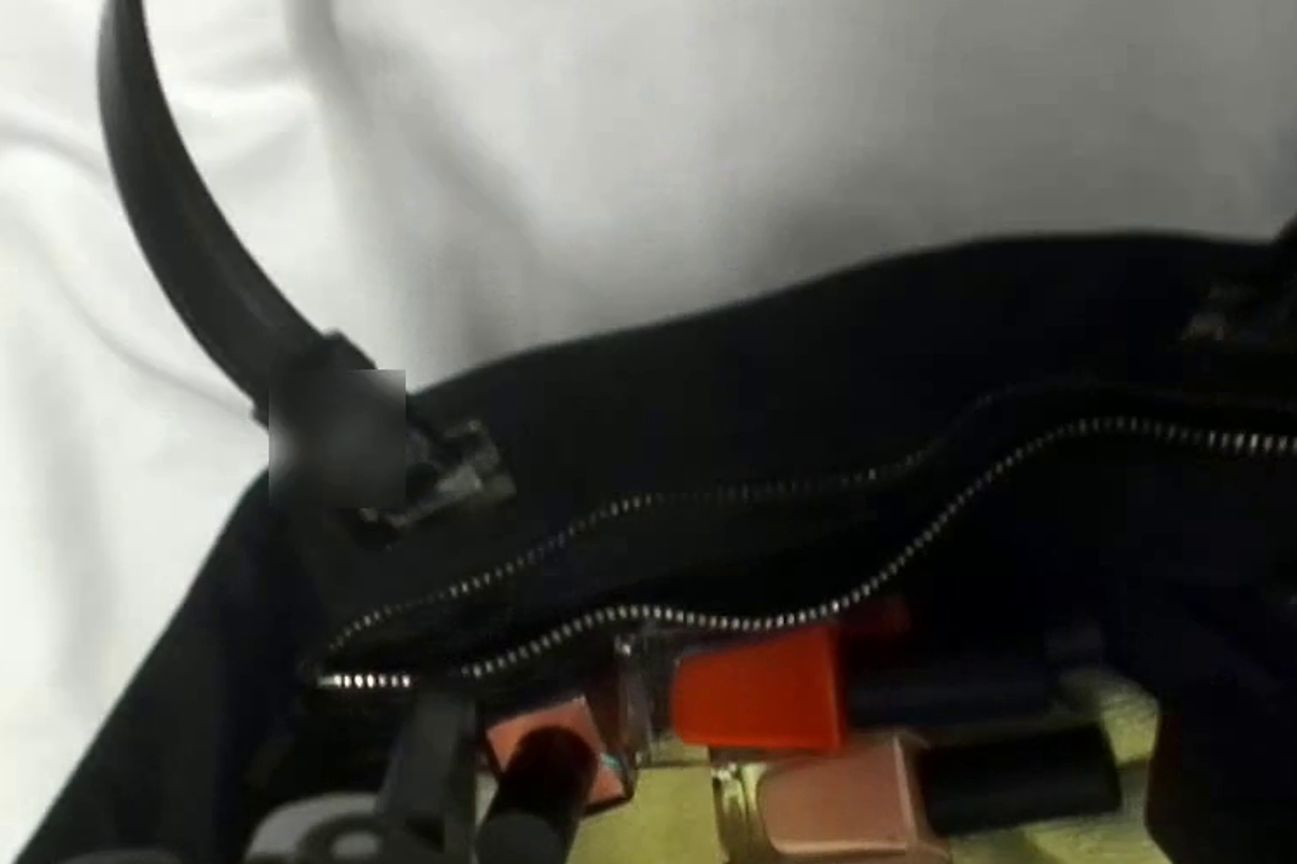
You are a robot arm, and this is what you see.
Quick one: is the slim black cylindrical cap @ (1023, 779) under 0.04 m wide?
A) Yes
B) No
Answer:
A)
